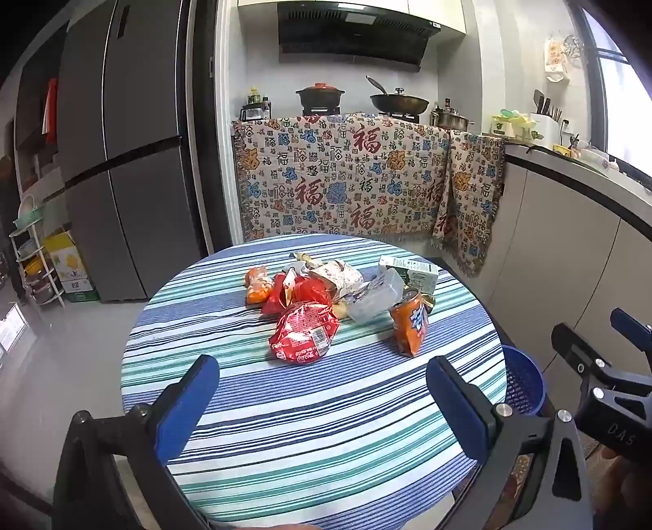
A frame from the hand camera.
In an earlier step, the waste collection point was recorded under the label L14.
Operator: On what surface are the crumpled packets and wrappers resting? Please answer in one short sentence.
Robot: They are resting on a round table covered with a striped tablecloth.
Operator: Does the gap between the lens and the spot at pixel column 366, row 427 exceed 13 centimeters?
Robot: Yes.
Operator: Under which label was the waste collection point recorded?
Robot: Label L14
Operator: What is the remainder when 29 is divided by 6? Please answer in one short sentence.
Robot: The remainder is 5.
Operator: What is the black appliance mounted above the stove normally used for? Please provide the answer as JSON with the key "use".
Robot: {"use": "extracting smoke, steam and cooking odours"}
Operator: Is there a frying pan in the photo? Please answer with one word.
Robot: Yes
